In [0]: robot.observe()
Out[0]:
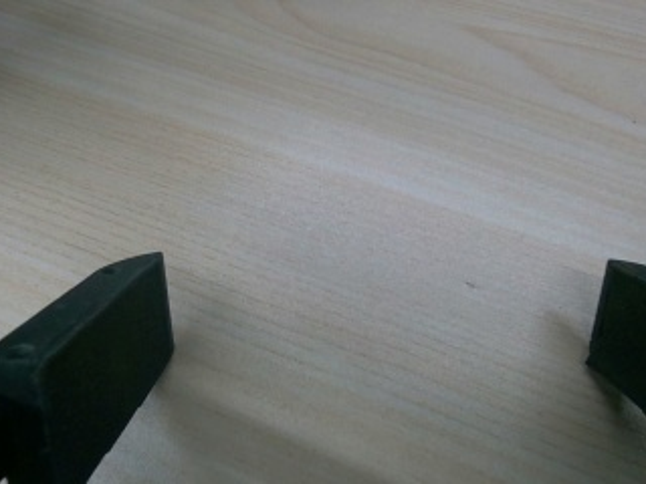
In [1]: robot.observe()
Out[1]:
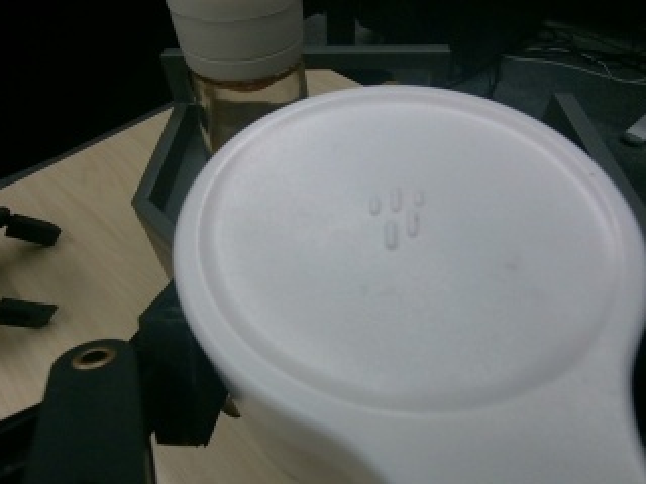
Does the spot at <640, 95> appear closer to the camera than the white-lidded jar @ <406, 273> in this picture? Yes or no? No.
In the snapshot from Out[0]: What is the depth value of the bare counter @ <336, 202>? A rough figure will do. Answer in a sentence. The distance from the camera to the bare counter @ <336, 202> comes out to 0.15 metres.
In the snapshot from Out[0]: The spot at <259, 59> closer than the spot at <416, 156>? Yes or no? No.
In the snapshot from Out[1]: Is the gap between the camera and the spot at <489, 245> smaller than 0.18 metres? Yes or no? Yes.
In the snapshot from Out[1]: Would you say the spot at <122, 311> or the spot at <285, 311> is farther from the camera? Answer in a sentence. Comparing the spot at <285, 311> and the spot at <122, 311>, the more distant object is the spot at <122, 311>.
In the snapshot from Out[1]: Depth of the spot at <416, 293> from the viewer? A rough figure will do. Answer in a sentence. The distance between the lens and the spot at <416, 293> is 0.07 metres.
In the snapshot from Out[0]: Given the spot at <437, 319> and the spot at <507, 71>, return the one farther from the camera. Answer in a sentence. Of the spot at <437, 319> and the spot at <507, 71>, the camera is farther from the spot at <507, 71>.
